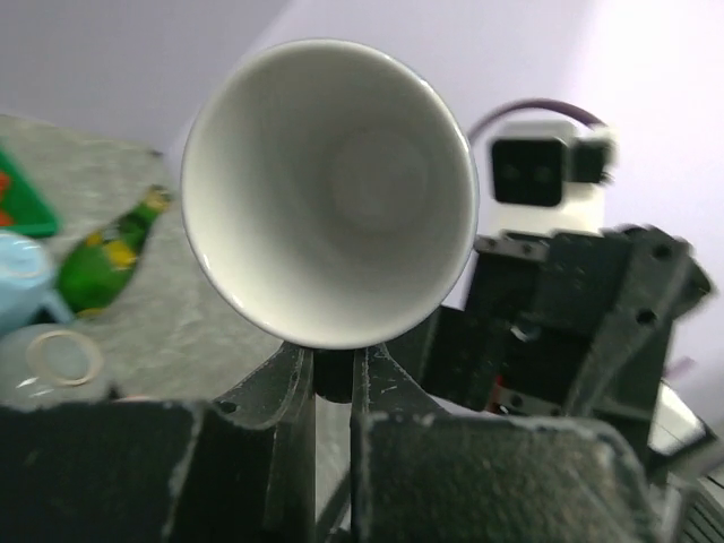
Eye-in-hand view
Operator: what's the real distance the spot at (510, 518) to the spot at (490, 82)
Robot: 0.792 m
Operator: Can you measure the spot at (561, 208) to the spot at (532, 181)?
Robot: 0.028 m
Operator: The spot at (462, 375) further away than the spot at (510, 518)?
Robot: yep
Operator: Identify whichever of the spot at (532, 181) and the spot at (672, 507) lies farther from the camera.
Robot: the spot at (672, 507)
